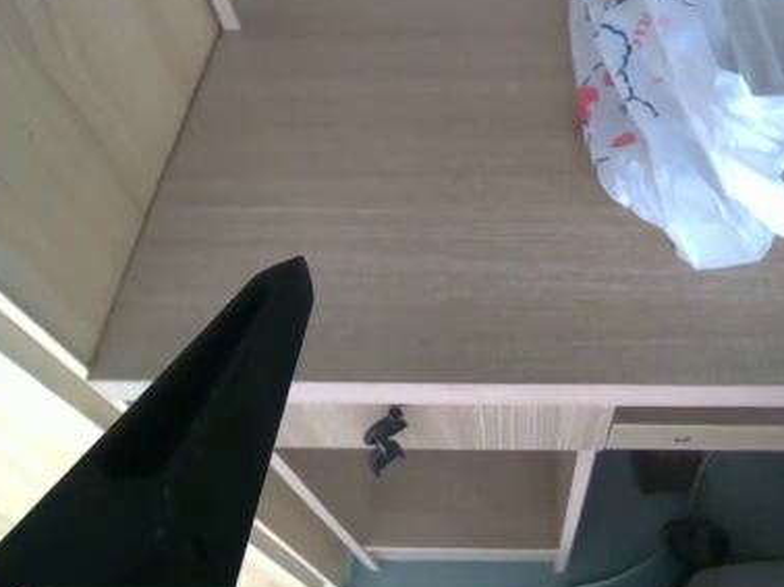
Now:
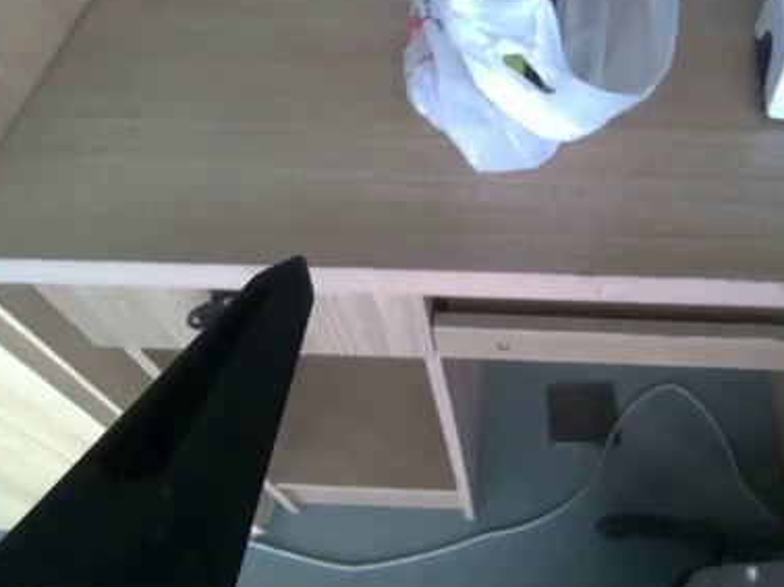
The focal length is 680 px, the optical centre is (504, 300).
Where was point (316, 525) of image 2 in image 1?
[401, 584]
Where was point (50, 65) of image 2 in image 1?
[176, 143]
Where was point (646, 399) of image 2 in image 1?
hidden
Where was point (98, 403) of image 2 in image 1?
hidden
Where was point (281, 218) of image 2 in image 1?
[473, 326]
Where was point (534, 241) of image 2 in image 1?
[759, 347]
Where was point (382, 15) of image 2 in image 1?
[530, 76]
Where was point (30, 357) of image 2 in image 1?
hidden
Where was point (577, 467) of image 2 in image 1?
[666, 514]
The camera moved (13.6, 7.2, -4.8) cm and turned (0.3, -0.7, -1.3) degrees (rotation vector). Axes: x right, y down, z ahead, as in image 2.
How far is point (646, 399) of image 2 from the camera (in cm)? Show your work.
Match in image 1: hidden, so can't triangulate
Estimated depth ~ 113.2 cm
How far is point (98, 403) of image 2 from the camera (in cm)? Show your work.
Match in image 1: hidden, so can't triangulate
Estimated depth ~ 62.5 cm
